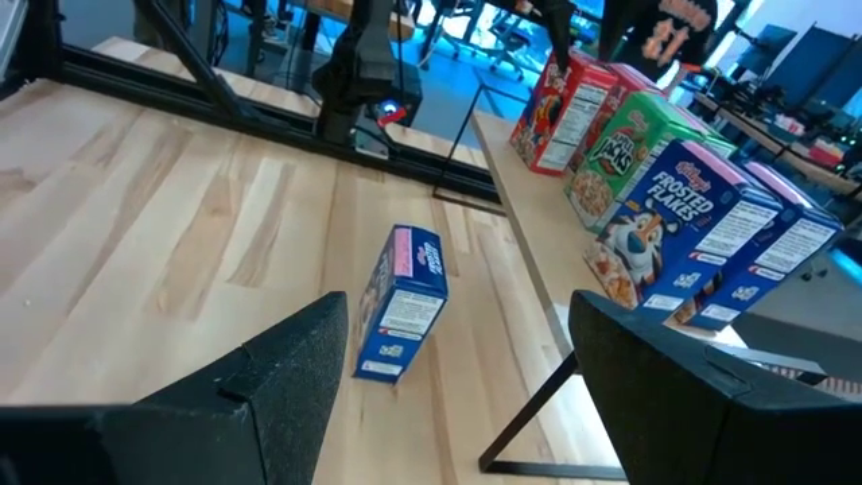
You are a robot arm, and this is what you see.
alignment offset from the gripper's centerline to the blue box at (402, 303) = 29 mm to the left, 102 mm down
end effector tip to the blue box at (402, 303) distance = 217 mm
